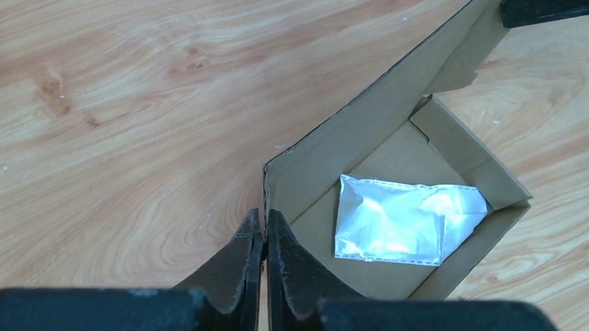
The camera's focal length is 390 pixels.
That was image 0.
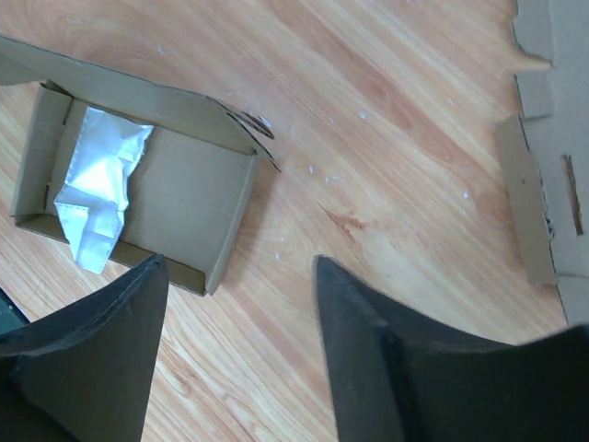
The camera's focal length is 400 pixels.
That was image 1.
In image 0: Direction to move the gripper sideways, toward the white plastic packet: right.
